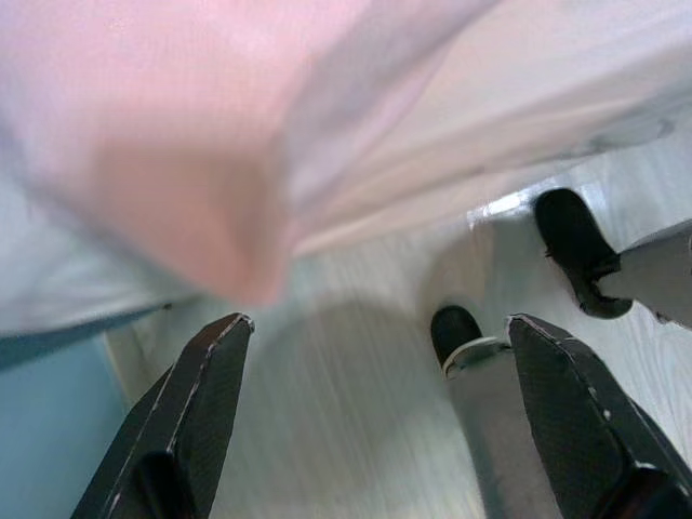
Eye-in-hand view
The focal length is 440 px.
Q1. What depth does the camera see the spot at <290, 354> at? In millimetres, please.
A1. 642 mm or so.

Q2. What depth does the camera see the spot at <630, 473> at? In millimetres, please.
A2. 66 mm or so.

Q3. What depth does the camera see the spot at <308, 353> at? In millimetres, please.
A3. 639 mm or so.

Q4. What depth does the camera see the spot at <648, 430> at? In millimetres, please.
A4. 71 mm or so.

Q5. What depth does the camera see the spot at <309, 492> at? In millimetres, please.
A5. 641 mm or so.

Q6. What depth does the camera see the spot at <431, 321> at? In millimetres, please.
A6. 597 mm or so.

